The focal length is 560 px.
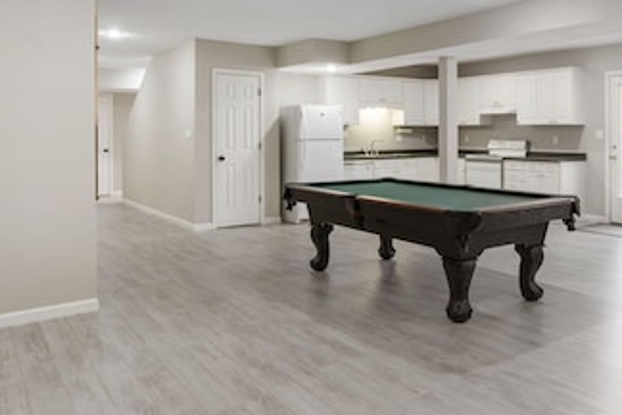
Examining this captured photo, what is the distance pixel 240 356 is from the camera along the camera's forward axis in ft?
11.3

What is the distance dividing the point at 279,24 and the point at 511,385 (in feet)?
15.7

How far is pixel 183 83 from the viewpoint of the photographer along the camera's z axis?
8003mm

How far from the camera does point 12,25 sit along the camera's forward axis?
3.98 metres

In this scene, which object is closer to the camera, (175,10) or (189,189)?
(175,10)

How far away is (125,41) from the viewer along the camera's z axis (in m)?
7.73

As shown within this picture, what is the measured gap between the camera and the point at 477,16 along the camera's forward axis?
17.6 ft

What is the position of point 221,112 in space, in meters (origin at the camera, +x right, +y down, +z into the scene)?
(-1.17, -1.31, 7.78)

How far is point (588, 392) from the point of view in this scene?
8.87 feet

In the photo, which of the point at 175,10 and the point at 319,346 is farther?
the point at 175,10

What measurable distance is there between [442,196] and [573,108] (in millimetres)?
3875

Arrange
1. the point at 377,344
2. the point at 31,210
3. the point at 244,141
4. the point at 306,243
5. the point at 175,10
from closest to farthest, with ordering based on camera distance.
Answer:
1. the point at 377,344
2. the point at 31,210
3. the point at 175,10
4. the point at 306,243
5. the point at 244,141

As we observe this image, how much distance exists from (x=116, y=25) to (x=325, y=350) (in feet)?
16.2

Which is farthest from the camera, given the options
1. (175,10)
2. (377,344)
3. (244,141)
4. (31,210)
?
(244,141)

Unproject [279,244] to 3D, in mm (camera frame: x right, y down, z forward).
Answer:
(-323, 406, 6735)

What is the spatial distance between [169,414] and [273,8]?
4.02m

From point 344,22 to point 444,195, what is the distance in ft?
7.96

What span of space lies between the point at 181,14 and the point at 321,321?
371 cm

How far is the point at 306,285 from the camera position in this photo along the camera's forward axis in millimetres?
4914

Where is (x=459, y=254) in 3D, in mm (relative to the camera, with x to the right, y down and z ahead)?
(991, 305, 3669)

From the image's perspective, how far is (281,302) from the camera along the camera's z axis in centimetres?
446

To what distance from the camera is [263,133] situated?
8.15 metres
